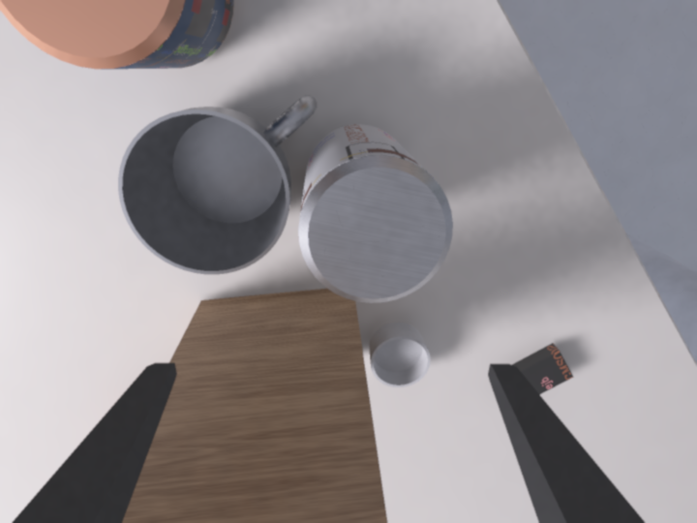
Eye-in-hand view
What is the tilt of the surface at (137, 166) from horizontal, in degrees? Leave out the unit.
88
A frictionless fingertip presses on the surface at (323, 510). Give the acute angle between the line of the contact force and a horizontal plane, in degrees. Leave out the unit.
0
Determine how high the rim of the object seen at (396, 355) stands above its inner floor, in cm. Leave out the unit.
1.6
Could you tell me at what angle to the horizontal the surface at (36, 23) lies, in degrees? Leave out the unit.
0
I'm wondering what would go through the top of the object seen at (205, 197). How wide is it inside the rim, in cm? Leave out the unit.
8.1
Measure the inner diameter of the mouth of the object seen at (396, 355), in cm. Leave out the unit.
3.9
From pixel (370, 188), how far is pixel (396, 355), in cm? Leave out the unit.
19.7
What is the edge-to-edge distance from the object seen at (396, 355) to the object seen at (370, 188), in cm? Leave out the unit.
7.9
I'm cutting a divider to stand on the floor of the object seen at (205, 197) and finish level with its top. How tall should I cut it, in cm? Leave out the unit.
6.5
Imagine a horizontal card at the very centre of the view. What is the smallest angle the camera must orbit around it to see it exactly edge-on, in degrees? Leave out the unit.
68
